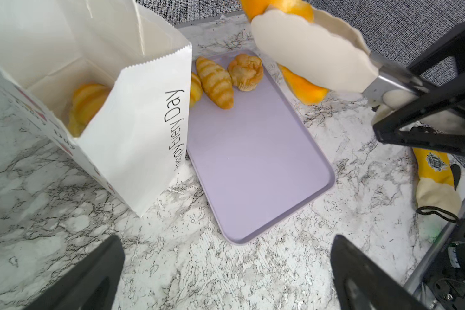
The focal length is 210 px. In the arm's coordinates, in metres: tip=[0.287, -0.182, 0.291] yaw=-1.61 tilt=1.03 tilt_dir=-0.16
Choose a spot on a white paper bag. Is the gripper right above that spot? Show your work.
White paper bag: at (26, 12)
Spot straight below the gripper: (185, 260)
Gap right in the picture ≈ -0.210 m
Gap up in the picture ≈ 0.223 m
Picture right, in the arm's axes = (cos(yaw), sin(yaw)) = (cos(-1.61), sin(-1.61)) = (-0.039, -0.999)
Picture up, in the arm's axes = (-sin(yaw), cos(yaw)) = (0.999, -0.039)
Move = gap right × picture right + gap up × picture up = -0.210 × (-0.039, -0.999) + 0.223 × (0.999, -0.039) = (0.231, 0.201) m
Target = tip + move = (0.287, -0.182) + (0.231, 0.201) = (0.518, 0.019) m
Length of the move = √(0.231² + 0.201²) = 0.306 m
Lined up (within 0.02 m)? 0.306 ≥ 0.02, so no
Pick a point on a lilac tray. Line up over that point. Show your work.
Lilac tray: at (263, 167)
Spot straight below the gripper: (185, 260)
Gap right in the picture ≈ 0.141 m
Gap up in the picture ≈ 0.151 m
Picture right, in the arm's axes = (cos(yaw), sin(yaw)) = (cos(-1.61), sin(-1.61)) = (-0.039, -0.999)
Picture up, in the arm's axes = (-sin(yaw), cos(yaw)) = (0.999, -0.039)
Move = gap right × picture right + gap up × picture up = 0.141 × (-0.039, -0.999) + 0.151 × (0.999, -0.039) = (0.145, -0.147) m
Target = tip + move = (0.287, -0.182) + (0.145, -0.147) = (0.432, -0.329) m
Length of the move = √(0.145² + (-0.147)²) = 0.206 m
Lined up already (within 0.02 m)? 0.206 ≥ 0.02, so no
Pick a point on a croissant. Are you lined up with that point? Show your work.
Croissant: at (216, 83)
Spot straight below the gripper: (185, 260)
Gap right in the picture ≈ 0.036 m
Gap up in the picture ≈ 0.303 m
Picture right, in the arm's axes = (cos(yaw), sin(yaw)) = (cos(-1.61), sin(-1.61)) = (-0.039, -0.999)
Picture up, in the arm's axes = (-sin(yaw), cos(yaw)) = (0.999, -0.039)
Move = gap right × picture right + gap up × picture up = 0.036 × (-0.039, -0.999) + 0.303 × (0.999, -0.039) = (0.301, -0.048) m
Target = tip + move = (0.287, -0.182) + (0.301, -0.048) = (0.588, -0.230) m
Length of the move = √(0.301² + (-0.048)²) = 0.305 m
Lined up (within 0.02 m)? 0.305 ≥ 0.02, so no
